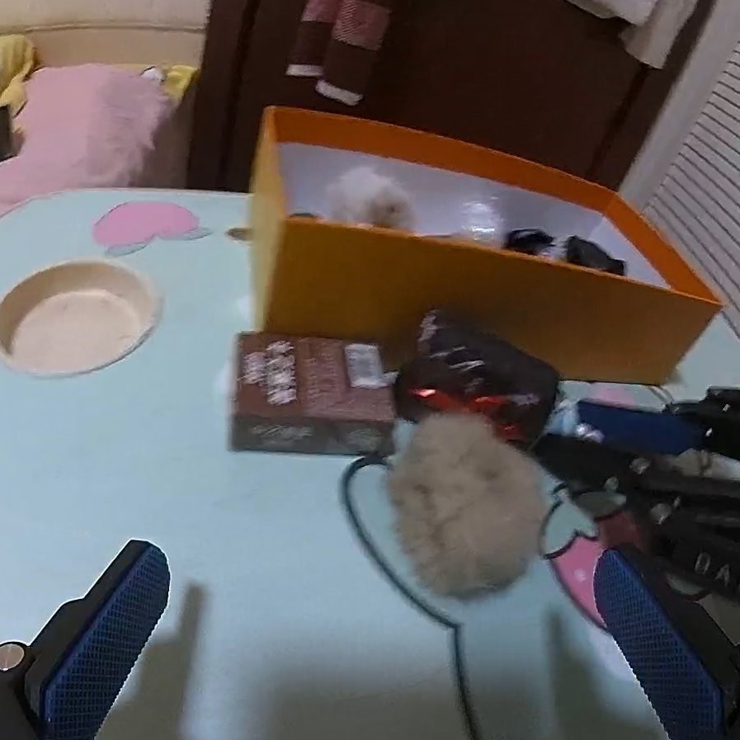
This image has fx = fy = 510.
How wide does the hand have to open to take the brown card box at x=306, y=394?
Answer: 5.4 centimeters
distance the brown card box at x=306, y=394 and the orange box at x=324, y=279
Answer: 4.1 centimeters
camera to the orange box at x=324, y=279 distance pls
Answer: 17.2 centimeters
